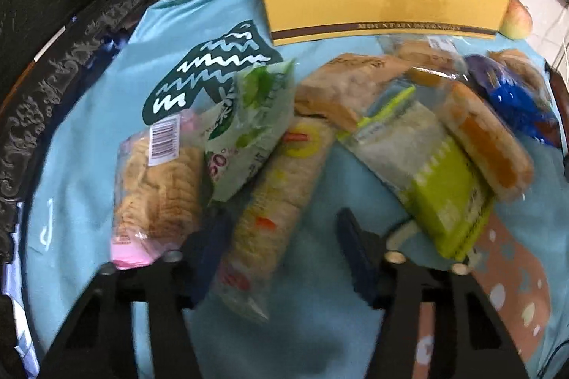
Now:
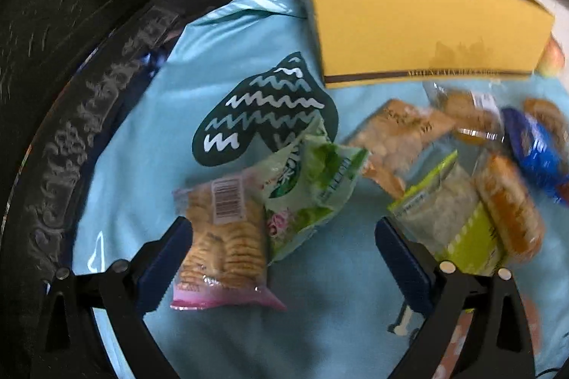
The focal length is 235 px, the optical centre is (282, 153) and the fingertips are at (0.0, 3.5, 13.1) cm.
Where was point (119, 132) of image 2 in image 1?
[77, 106]
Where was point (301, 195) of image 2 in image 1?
[238, 126]
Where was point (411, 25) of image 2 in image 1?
out of view
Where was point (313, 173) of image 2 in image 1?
[246, 98]
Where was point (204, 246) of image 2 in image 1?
[139, 194]
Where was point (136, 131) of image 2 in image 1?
[92, 105]
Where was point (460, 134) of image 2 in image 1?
[417, 74]
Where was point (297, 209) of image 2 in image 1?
[235, 140]
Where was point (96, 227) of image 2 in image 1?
[48, 195]
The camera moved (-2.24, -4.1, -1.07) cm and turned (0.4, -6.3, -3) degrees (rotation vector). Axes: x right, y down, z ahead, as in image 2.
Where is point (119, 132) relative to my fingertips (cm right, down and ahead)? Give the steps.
Same point in image 1: (77, 106)
Lens distortion: too large to triangulate
Depth by eye ≈ 22.8 cm
Right of the camera ≈ -19.2 cm
Down from the camera ≈ -2.5 cm
Offset = (right, down, depth) − fingertips = (-19.2, -2.5, 22.8) − (0.0, 3.5, 13.1) = (-19.2, -6.0, 9.7) cm
Would closing now pinch that exact spot? no
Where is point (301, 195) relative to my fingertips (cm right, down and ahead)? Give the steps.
Same point in image 1: (238, 126)
Lens distortion: small
Corrected for the turn = (238, 126) rotated by (-0.4, 6.3, 3) degrees = (266, 126)
Parallax in y = 126 − 195 = -69 px
Pixels from centre = 126 − 153 = -27 px
Depth = (focal length × move down − pixels from centre × move ahead) ÷ parallax = (235 × (-4.1) − (-27) × (-1.07)) ÷ (-69) = (-963.5 − 28.89) ÷ (-69) = -992.39 ÷ (-69) = 14.4 cm
Right of the camera = (x − centre x) × depth ÷ focal length = (301 − 282) × 14.4 ÷ 235 = 1.2 cm
Down from the camera = (y − centre y) × depth ÷ focal length = (195 − 153) × 14.4 ÷ 235 = 2.6 cm
Offset = (right, down, depth) − fingertips = (1.2, 2.6, 14.4) − (0.0, 3.5, 13.1) = (1.2, -0.9, 1.3) cm
Would closing now pinch that exact spot? no
